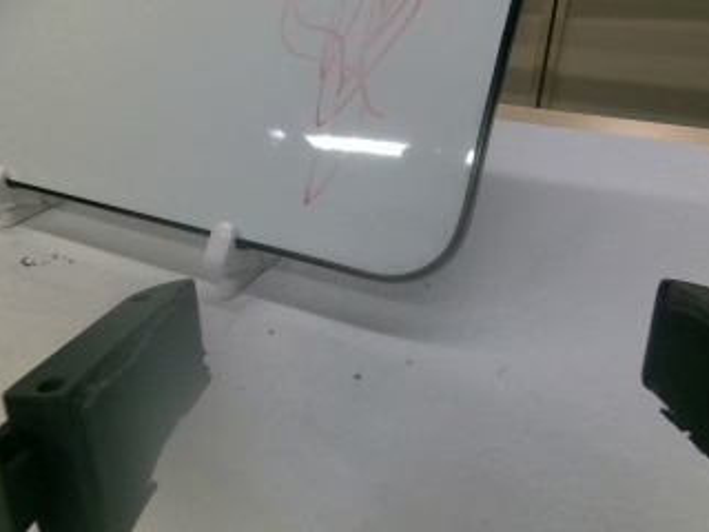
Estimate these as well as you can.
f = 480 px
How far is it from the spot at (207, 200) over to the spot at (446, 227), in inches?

4.6

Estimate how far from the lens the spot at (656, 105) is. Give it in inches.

51.0

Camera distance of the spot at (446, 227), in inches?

7.4

